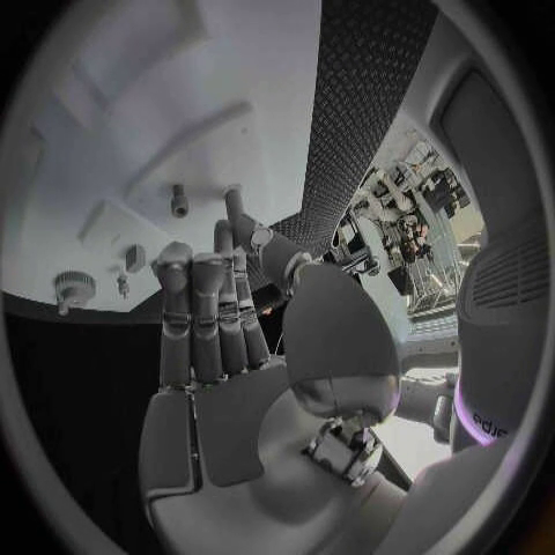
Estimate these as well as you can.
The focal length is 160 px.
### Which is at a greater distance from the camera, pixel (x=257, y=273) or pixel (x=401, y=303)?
Pixel (x=401, y=303).

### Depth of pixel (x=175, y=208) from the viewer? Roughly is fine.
Roughly 95 millimetres.

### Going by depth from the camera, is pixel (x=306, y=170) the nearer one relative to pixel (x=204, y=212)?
Nope.

